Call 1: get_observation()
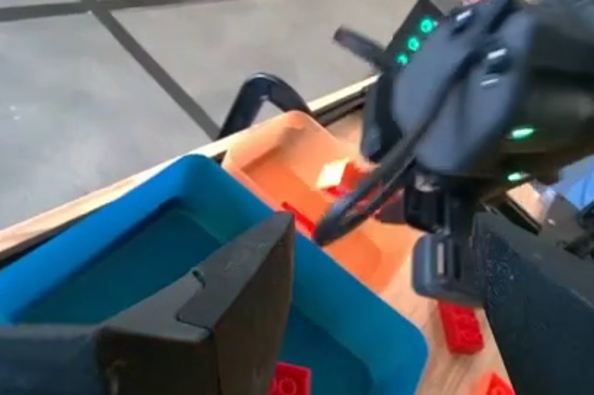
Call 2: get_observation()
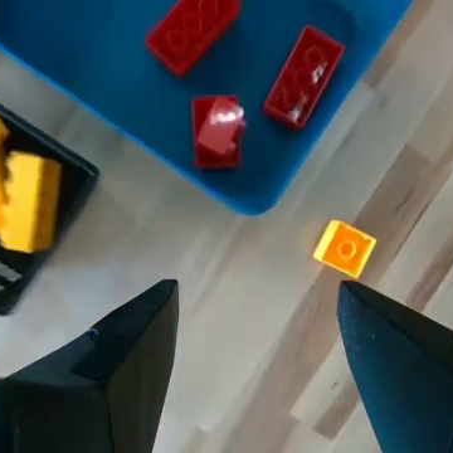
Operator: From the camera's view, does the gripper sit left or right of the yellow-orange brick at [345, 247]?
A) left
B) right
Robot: A
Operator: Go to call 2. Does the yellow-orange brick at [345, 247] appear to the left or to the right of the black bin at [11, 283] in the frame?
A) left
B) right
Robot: B
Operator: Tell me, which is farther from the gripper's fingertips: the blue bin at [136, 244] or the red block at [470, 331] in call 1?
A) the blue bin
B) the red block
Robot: B
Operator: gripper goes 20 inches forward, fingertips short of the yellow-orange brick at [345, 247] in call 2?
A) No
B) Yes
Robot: A
